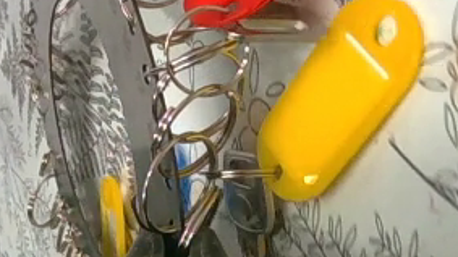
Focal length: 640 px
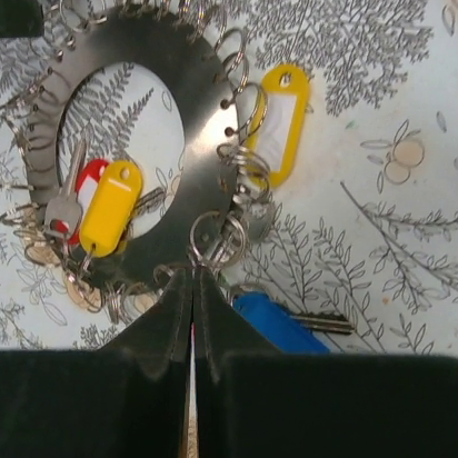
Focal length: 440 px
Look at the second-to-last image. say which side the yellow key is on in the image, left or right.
Right

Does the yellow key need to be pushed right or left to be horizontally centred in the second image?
Right

